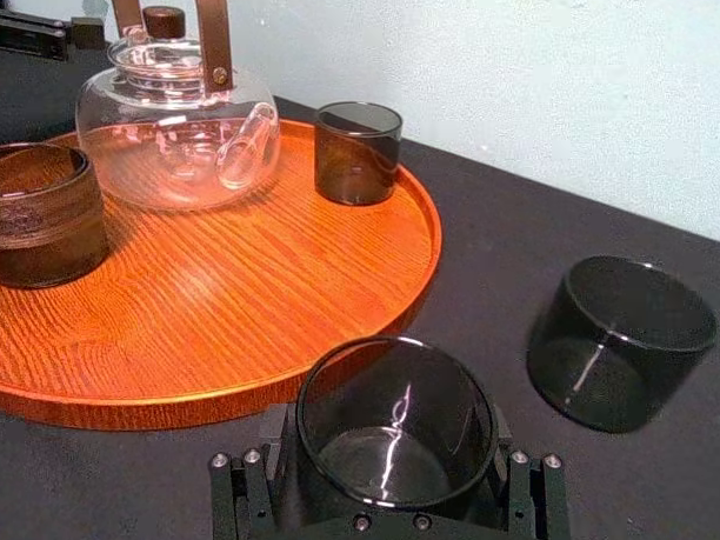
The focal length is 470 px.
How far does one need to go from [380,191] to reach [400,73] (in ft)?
0.59

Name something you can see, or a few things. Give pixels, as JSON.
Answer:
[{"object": "glass", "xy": [393, 432]}]

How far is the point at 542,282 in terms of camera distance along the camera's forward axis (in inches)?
12.13

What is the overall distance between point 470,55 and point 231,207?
0.26 meters

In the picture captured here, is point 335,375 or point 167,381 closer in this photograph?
point 335,375

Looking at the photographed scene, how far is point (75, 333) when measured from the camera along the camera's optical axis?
23.7 cm

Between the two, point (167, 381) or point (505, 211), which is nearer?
point (167, 381)

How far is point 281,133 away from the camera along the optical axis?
0.46 m

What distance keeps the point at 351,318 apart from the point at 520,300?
0.11 meters

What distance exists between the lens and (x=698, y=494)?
19.4 centimetres

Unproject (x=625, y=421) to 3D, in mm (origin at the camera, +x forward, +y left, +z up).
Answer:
(209, -122, -70)

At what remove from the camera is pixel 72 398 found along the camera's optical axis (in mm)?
189

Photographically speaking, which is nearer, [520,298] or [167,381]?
[167,381]

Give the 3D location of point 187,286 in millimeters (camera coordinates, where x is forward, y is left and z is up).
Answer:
(274, 102, -10)

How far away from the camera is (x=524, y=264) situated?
32.3cm

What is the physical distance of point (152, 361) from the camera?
22.7cm

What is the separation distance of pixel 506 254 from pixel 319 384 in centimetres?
20.3

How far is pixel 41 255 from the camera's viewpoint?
0.805 feet
